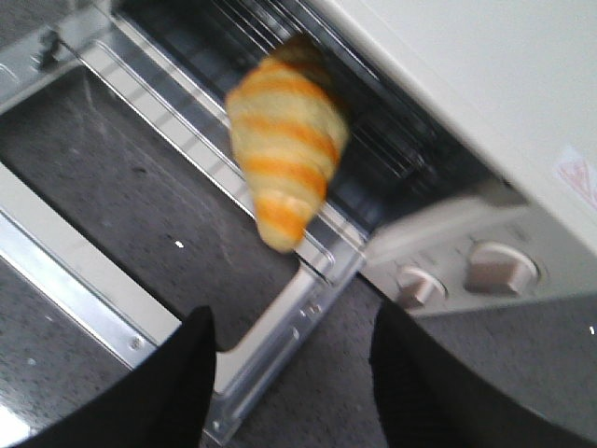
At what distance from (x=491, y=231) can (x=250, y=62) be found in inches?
9.07

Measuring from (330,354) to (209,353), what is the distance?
277 mm

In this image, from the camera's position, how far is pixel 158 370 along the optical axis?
0.269 feet

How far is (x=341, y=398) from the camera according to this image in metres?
0.355

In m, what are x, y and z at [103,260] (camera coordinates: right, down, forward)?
(-0.123, 0.029, 0.285)

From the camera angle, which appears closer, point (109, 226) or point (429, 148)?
point (109, 226)

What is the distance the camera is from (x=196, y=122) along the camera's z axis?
1.086ft

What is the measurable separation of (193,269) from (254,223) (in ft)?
0.198

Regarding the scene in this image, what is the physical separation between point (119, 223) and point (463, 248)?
0.768 feet

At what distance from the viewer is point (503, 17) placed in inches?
9.31

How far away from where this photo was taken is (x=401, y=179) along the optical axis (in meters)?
0.378

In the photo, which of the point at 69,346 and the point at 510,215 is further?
the point at 69,346

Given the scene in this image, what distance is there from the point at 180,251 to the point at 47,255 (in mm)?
90

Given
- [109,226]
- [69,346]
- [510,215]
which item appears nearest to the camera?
[510,215]

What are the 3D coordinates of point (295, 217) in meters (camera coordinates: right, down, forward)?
(-0.004, 0.002, 0.269)

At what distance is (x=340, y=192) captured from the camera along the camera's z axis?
1.163 feet

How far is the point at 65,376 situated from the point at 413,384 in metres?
0.278

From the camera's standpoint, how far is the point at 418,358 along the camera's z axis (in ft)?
0.281

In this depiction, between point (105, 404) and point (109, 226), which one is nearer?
point (105, 404)

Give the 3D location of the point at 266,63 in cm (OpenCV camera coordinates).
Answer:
(-2.2, -9.2, 28.1)

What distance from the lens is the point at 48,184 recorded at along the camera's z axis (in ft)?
1.048

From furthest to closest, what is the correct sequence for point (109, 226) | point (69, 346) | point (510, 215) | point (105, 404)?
point (109, 226) → point (69, 346) → point (510, 215) → point (105, 404)

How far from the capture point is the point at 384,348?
0.104 meters
